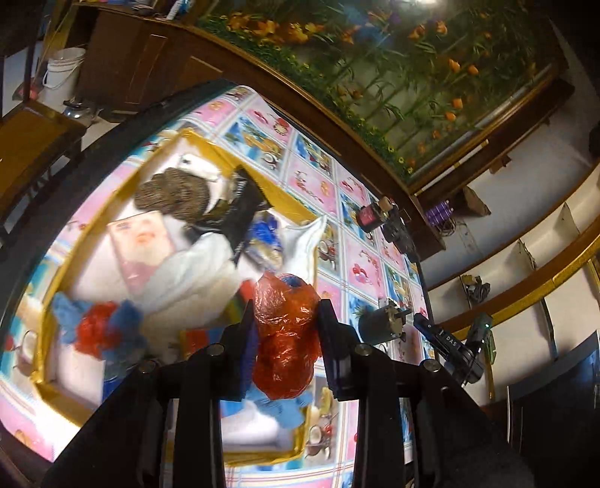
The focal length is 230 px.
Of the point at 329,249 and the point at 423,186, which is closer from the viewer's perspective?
the point at 329,249

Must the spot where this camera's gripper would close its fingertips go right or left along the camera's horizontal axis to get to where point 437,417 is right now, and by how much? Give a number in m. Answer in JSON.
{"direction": "right", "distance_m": 0.041}

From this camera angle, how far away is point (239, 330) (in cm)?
9.1

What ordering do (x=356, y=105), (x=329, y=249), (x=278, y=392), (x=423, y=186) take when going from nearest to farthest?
(x=278, y=392)
(x=329, y=249)
(x=356, y=105)
(x=423, y=186)

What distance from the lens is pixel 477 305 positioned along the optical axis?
43.10 inches

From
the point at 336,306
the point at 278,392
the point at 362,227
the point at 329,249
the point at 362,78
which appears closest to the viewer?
the point at 278,392

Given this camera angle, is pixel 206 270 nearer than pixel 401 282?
Yes

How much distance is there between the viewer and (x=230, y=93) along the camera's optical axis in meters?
0.446

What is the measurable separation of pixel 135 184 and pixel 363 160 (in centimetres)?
138.0

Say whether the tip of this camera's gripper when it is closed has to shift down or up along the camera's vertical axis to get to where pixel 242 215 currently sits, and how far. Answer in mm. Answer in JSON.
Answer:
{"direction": "up", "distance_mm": 69}

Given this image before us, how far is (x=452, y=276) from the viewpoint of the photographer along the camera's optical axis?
49.90 inches

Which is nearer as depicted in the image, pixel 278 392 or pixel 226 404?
pixel 278 392

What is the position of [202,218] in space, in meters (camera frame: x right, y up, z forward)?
(-0.088, 0.029, 0.225)

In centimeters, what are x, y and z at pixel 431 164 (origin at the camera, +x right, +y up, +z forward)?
(101.3, 58.3, 134.5)

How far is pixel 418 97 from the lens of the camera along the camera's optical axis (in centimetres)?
103.6

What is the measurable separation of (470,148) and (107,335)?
1832 millimetres

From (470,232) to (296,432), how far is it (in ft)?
6.527

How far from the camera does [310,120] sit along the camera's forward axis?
3.834 ft

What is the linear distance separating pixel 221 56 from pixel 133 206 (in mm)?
1215

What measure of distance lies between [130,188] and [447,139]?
173.7cm

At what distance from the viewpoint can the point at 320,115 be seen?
1142 millimetres

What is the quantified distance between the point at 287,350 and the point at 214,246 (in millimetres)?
122

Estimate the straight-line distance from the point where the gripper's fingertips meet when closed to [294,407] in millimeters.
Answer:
107

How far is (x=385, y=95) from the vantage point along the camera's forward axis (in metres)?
1.073

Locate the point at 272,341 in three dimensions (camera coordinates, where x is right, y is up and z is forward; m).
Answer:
(-0.008, -0.046, 0.105)

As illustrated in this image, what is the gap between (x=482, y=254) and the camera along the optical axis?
1.317 m

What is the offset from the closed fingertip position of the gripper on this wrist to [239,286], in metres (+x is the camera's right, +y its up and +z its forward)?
(-0.047, -0.004, 0.089)
